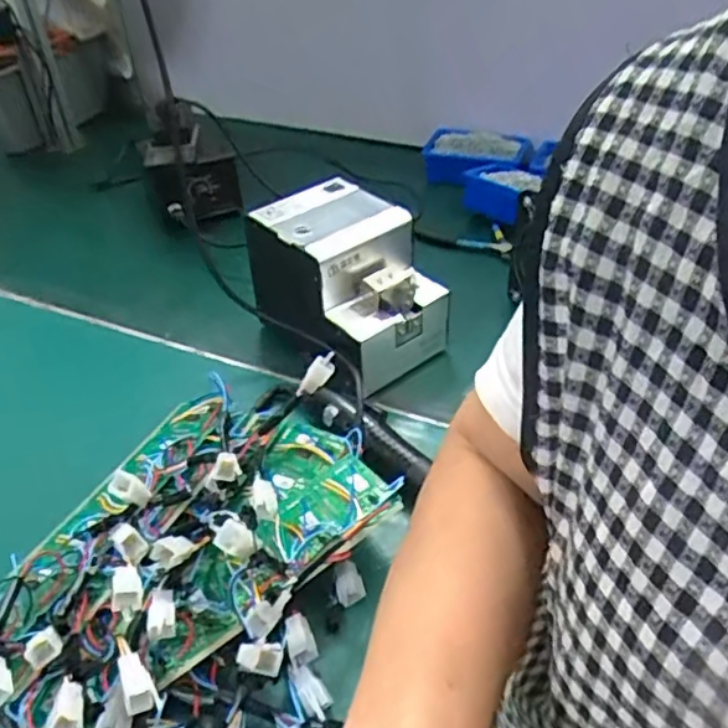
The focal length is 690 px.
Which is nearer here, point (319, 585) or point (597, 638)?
point (597, 638)

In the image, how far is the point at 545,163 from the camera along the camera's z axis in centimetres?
100.5

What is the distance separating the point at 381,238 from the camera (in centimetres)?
68.9

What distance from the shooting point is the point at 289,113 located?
1106 millimetres

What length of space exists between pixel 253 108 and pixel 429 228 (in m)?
0.317

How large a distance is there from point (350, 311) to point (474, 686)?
47.0 cm

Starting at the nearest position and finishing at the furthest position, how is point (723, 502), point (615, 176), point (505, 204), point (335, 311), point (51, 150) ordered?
point (723, 502), point (615, 176), point (335, 311), point (505, 204), point (51, 150)

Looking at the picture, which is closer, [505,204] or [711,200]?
[711,200]

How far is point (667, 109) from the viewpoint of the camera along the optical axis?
23.8cm

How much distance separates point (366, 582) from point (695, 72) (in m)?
0.423

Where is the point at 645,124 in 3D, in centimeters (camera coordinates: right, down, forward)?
(9.9, -8.4, 24.4)

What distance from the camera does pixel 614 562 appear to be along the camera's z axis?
0.239 metres

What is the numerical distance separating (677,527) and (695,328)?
0.206 ft

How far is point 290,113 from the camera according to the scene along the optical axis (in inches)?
43.58

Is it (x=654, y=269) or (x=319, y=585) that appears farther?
(x=319, y=585)

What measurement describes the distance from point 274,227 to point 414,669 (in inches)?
20.06

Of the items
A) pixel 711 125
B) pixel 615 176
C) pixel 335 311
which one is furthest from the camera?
pixel 335 311

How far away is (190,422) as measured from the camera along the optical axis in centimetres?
65.9

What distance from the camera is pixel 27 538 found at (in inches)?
44.32

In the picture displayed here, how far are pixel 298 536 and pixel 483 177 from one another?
635 mm

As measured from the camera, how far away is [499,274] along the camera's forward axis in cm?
86.8

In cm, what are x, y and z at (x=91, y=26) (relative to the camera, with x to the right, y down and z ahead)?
(-50.3, -62.1, 128.5)

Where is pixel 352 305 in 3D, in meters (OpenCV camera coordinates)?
(-0.011, -0.058, 0.688)
